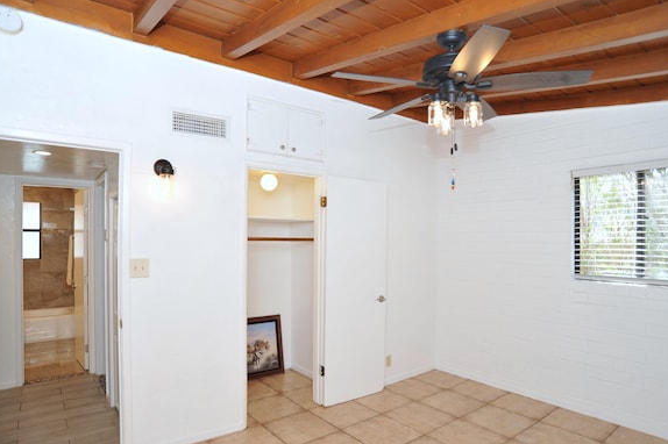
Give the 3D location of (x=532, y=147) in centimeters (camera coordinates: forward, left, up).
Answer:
(393, -190, 72)

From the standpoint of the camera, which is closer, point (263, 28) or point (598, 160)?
point (263, 28)

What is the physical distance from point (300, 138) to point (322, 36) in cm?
88

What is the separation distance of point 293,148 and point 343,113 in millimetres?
689

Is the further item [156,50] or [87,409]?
[87,409]

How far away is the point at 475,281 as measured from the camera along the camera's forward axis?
14.2ft

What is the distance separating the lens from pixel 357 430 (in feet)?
10.3

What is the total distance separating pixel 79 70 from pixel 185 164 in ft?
2.72

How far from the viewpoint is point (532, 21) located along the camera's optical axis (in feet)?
8.24

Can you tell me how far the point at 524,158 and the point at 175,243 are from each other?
3.27m

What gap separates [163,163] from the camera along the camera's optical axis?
2.73 meters

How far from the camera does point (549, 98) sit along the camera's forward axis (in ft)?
12.3

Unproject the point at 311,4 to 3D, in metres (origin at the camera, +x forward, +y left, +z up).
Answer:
(2.18, 0.12, 1.16)

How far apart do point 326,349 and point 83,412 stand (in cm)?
214

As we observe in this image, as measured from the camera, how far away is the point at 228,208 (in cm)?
307

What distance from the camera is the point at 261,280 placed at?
4.41 m

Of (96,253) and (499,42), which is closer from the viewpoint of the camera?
(499,42)

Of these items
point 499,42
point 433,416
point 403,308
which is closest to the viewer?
point 499,42

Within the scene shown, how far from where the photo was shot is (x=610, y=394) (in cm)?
339

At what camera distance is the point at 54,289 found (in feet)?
21.1

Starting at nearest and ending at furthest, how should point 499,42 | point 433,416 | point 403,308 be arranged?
1. point 499,42
2. point 433,416
3. point 403,308

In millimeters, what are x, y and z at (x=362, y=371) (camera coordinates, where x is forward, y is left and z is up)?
(3800, -267, -1408)

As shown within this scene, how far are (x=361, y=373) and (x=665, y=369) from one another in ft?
7.85
